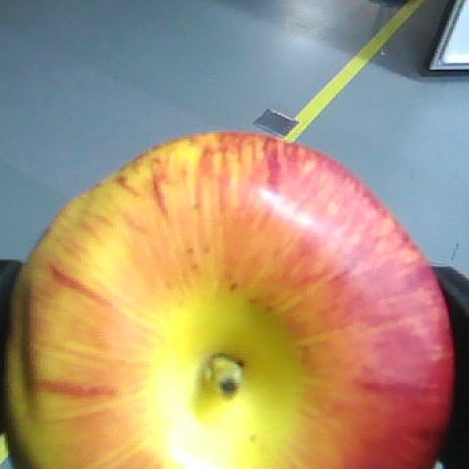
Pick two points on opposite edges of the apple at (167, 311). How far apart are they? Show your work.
True span ≈ 6.6 cm
Endpoints: (11, 311), (445, 311)
Apparent span = 445 − 11 = 434 px
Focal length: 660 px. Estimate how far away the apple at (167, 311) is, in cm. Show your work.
Distance from the camera = focal length × true span / apparent span = 660 × 6.6 / 434 = 10.0 cm
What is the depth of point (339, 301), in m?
0.098
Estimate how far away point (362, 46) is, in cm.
261.2
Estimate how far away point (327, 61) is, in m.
2.488
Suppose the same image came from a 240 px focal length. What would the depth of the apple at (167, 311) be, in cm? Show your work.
Distance from the camera = focal length × true span / apparent span = 240 × 6.6 / 434 = 3.6 cm
